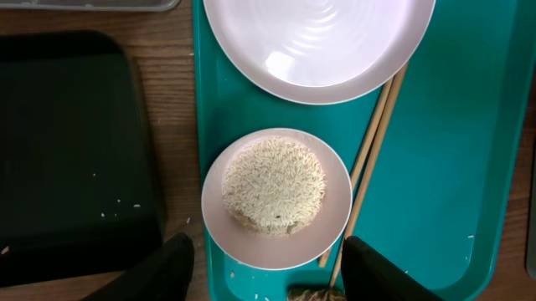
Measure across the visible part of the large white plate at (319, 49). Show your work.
Actual size ~ 15.5 cm
Opposite edges: (224, 52), (413, 52)
Size in the image = 413 - 224 = 189 px
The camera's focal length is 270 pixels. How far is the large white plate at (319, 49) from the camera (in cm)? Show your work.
Distance from the camera = focal length * actual size / size in the image = 270 * 15.5 / 189 = 22.1 cm
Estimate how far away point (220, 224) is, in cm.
23.0
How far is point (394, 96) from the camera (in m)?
0.243
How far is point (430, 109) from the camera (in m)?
0.259
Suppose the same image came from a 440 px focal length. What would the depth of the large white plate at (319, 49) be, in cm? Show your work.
Distance from the camera = focal length * actual size / size in the image = 440 * 15.5 / 189 = 36.1 cm
